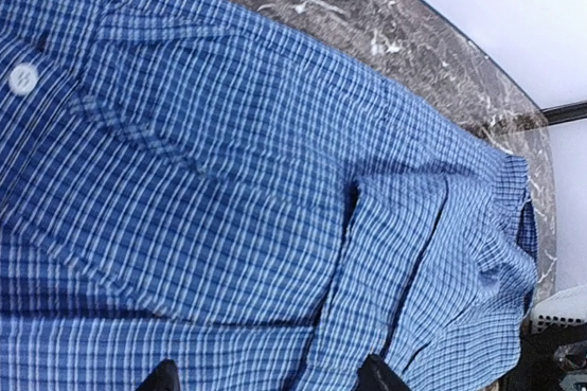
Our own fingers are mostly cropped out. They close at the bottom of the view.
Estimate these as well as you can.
wrist frame vert delta from the gripper's centerline to the white button near (x=22, y=80):
3.0 inches up.
end effector centering move for the cloth near (x=209, y=194):
1.1 inches to the left / 0.5 inches up.
the white button near (x=22, y=80) left or right of hand:
Left.
jaw tips to the cloth near (x=209, y=194) forward along the gripper's axis:
3.5 inches.
